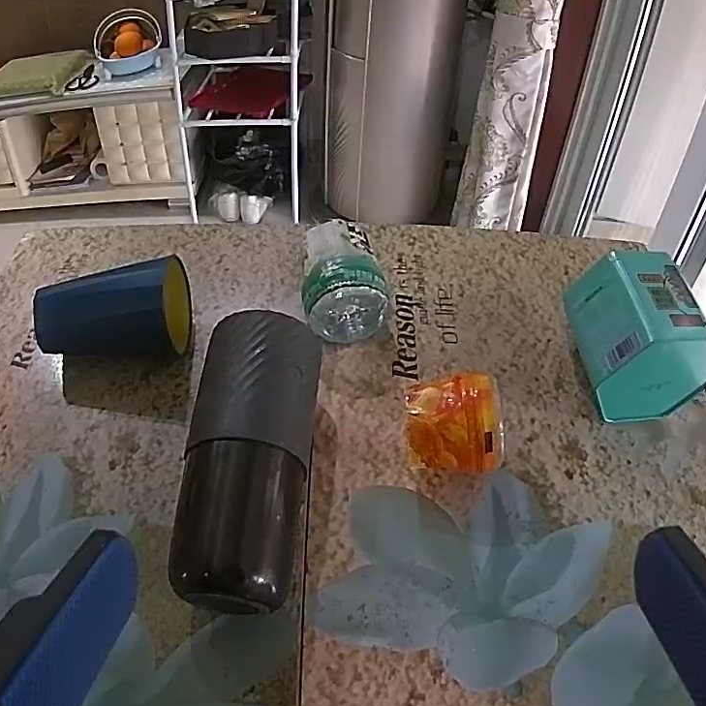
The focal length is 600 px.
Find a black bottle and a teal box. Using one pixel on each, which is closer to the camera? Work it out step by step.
Black bottle: at (236, 540), depth: about 29.3 cm
Teal box: at (645, 339), depth: about 36.6 cm
Comparison: 29.3 < 36.6
Closer to the camera: black bottle
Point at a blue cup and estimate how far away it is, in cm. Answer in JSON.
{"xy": [134, 309], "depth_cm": 39.3}
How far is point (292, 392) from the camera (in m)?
0.353
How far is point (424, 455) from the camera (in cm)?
36.6
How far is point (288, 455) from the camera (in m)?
0.332
